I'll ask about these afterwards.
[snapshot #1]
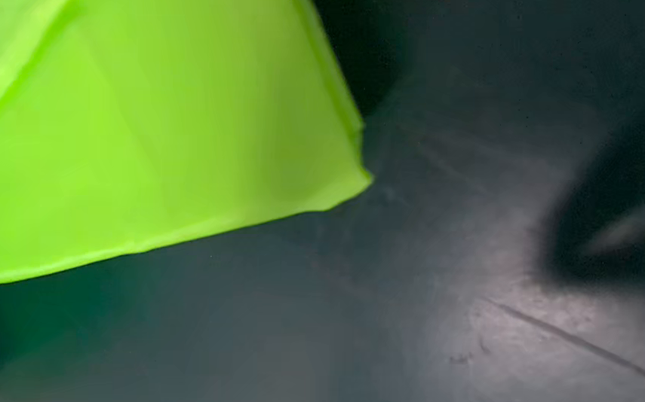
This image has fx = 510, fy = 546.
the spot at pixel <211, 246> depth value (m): 0.16
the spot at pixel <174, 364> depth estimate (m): 0.20
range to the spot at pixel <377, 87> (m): 0.11
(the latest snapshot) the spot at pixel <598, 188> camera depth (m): 0.10
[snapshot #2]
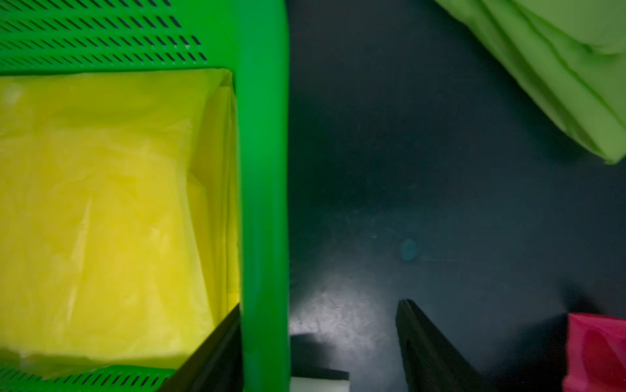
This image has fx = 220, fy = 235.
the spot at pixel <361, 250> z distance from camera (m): 0.16
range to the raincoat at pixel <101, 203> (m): 0.13
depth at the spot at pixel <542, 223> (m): 0.16
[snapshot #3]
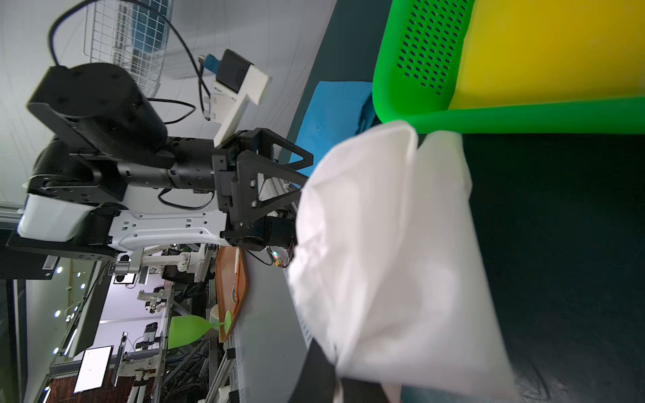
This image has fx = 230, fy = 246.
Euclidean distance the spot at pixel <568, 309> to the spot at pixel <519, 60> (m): 0.20
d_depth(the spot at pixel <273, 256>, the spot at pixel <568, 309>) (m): 0.38
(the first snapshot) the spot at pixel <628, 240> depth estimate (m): 0.10
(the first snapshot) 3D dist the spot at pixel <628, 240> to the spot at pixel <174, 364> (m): 0.17
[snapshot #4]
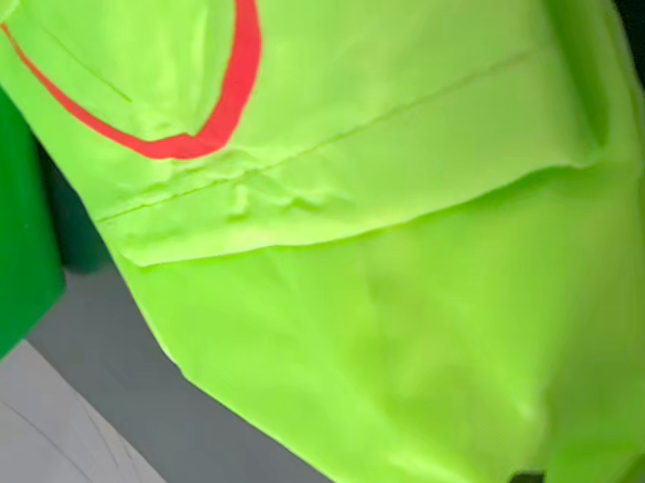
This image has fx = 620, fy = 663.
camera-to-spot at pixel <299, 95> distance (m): 0.10
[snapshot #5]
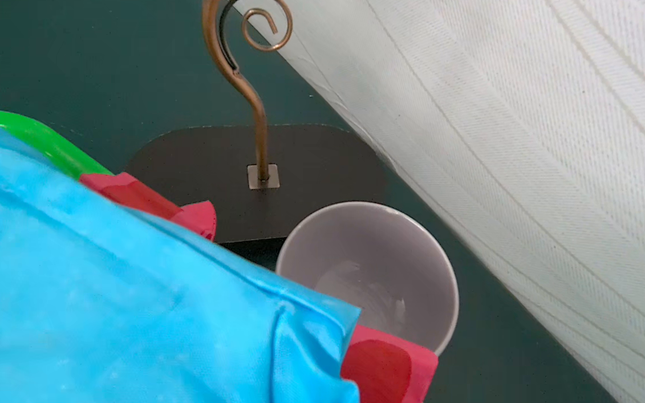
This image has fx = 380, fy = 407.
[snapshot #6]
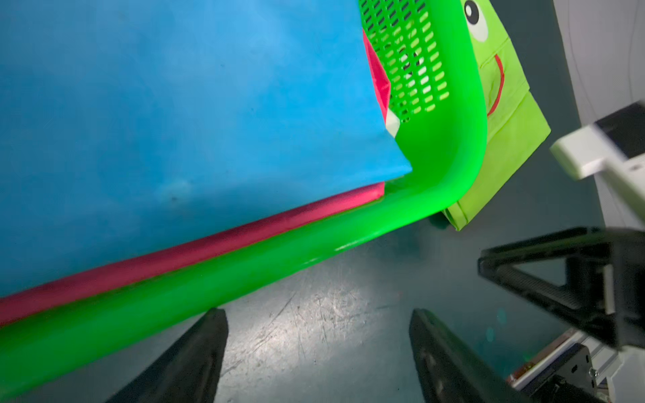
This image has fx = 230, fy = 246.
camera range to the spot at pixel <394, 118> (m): 0.18
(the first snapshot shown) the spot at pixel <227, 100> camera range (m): 0.11
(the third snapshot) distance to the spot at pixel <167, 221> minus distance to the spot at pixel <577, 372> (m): 0.24
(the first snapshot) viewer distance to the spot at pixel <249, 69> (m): 0.11
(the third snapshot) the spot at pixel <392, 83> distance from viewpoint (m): 0.24
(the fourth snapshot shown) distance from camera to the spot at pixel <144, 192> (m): 0.17
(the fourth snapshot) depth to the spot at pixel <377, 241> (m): 0.10
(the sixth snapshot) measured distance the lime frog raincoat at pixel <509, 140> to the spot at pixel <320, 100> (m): 0.31
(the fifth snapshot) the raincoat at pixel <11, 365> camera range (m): 0.11
